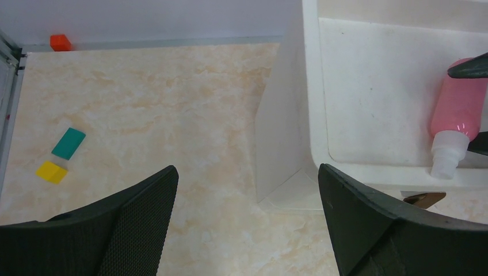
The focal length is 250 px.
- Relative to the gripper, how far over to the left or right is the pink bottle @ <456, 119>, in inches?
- Something like 6.8 in right.
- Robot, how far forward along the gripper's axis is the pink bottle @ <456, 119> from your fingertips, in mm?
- Looks like 62 mm.
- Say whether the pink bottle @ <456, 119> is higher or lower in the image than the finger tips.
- The pink bottle @ <456, 119> is higher in the image.
